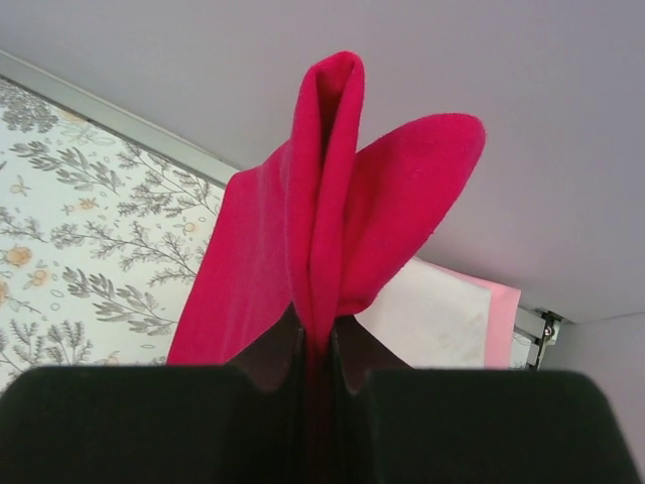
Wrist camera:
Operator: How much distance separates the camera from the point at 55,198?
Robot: Roughly 36.1 cm.
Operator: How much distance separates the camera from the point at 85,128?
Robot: Roughly 38.7 cm.
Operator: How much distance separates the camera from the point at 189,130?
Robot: Roughly 37.5 cm.
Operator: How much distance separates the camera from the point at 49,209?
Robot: Roughly 35.7 cm.
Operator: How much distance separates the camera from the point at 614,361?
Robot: Roughly 33.4 cm.
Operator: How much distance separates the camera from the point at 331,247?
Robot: Roughly 10.0 cm.
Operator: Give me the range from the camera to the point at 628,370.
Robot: Roughly 31.7 cm.
